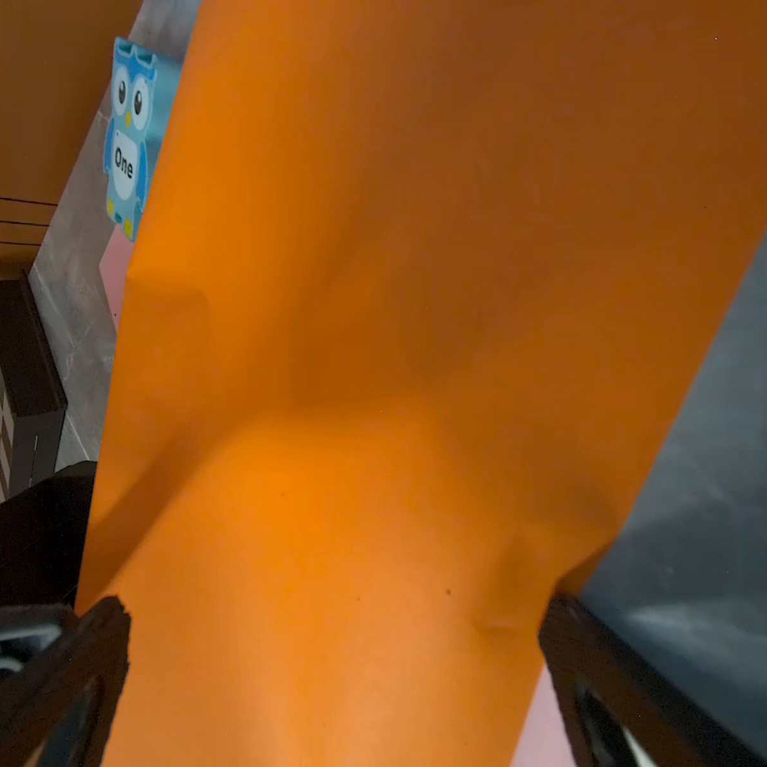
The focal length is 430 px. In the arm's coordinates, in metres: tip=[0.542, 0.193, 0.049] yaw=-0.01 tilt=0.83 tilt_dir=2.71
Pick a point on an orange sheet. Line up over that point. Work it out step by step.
Orange sheet: at (462, 198)
Going straight down, the gripper lands at: (419, 562)
Offset right in the image ~ 0.005 m
Offset up in the image ~ 0.087 m
Image right, in the arm's axes = (cos(yaw), sin(yaw)) = (cos(-0.01), sin(-0.01)) = (1.000, -0.010)
Image up, in the arm's axes = (-sin(yaw), cos(yaw)) = (0.010, 1.000)
Move = offset right * image right + offset up * image up = 0.005 * (1.000, -0.010) + 0.087 * (0.010, 1.000) = (0.006, 0.087) m
Goal = tip + move = (0.542, 0.193) + (0.006, 0.087) = (0.548, 0.280) m
Distance to move = sqrt(0.006**2 + 0.087**2) = 0.087 m
Lined up before moving (within 0.02 m)? 0.087 >= 0.02, so no
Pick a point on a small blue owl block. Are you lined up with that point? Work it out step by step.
Small blue owl block: at (142, 73)
Going straight down, the gripper lands at: (419, 562)
Offset right in the image ~ -0.129 m
Offset up in the image ~ 0.150 m
Image right, in the arm's axes = (cos(yaw), sin(yaw)) = (cos(-0.01), sin(-0.01)) = (1.000, -0.010)
Image up, in the arm's axes = (-sin(yaw), cos(yaw)) = (0.010, 1.000)
Move = offset right * image right + offset up * image up = -0.129 * (1.000, -0.010) + 0.150 * (0.010, 1.000) = (-0.128, 0.151) m
Goal = tip + move = (0.542, 0.193) + (-0.128, 0.151) = (0.414, 0.344) m
Distance to move = sqrt((-0.128)**2 + 0.151**2) = 0.198 m
Lined up (within 0.02 m)? 0.198 >= 0.02, so no
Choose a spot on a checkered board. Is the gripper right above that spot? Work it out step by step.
Checkered board: at (19, 392)
Going straight down, the gripper lands at: (419, 562)
Offset right in the image ~ -0.375 m
Offset up in the image ~ -0.006 m (measured in the arm's xy plane; from this camera angle, the point appears above the landing spot)
Image right, in the arm's axes = (cos(yaw), sin(yaw)) = (cos(-0.01), sin(-0.01)) = (1.000, -0.010)
Image up, in the arm's axes = (-sin(yaw), cos(yaw)) = (0.010, 1.000)
Move = offset right * image right + offset up * image up = -0.375 * (1.000, -0.010) + (-0.006) * (0.010, 1.000) = (-0.375, -0.002) m
Goal = tip + move = (0.542, 0.193) + (-0.375, -0.002) = (0.167, 0.191) m
Distance to move = sqrt((-0.375)**2 + (-0.002)**2) = 0.375 m
Lined up (within 0.02 m)? 0.375 >= 0.02, so no
